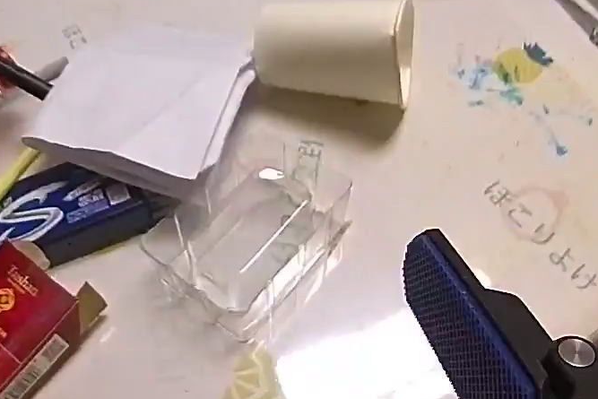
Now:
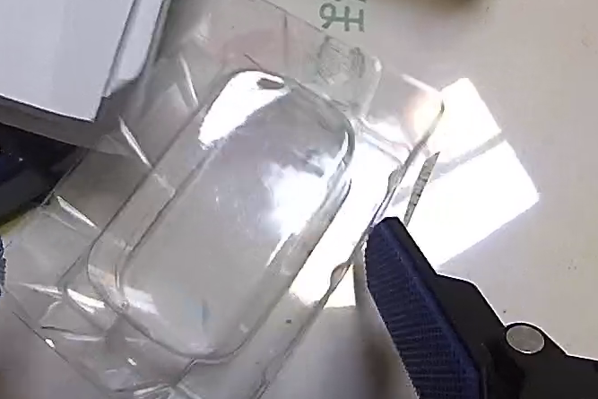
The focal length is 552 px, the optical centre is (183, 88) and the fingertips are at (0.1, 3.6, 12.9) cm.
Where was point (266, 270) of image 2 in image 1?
[268, 272]
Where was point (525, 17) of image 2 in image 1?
[413, 154]
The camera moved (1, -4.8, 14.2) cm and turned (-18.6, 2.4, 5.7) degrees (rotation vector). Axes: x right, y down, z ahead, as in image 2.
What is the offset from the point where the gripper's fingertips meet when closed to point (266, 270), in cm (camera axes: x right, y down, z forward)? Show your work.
In image 1: (268, 272)
Lens distortion: small
Corrected for the turn = (268, 272) rotated by (18.6, -2.4, -5.7) degrees = (249, 79)
Shift in y = 79 − 270 = -191 px
Pixels from centre = 79 − 88 = -9 px
Depth = (focal length × move down − pixels from centre × move ahead) ÷ shift = (552 × (-4.8) − (-9) × 14.2) ÷ (-191) = (-2649.6 − (-127.8)) ÷ (-191) = -2521.8 ÷ (-191) = 13.2 cm
Right of the camera ≈ 2.1 cm
Down from the camera ≈ 4.6 cm
From the fingertips = (right, down, depth) − fingertips = (2.1, 4.6, 13.2) − (0.1, 3.6, 12.9) = (2.0, 1.0, 0.3) cm
Would the fingertips close on that exact spot? yes
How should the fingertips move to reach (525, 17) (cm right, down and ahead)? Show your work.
In image 1: (413, 154)
Lens distortion: too large to triangulate
Estimated depth ≈ 14.6 cm
Right of the camera ≈ 10.6 cm
Down from the camera ≈ -2.2 cm
From the fingertips = (right, down, depth) − fingertips = (10.6, -2.2, 14.6) − (0.1, 3.6, 12.9) = (10.5, -5.8, 1.7) cm
Would the fingertips close on that exact spot? no
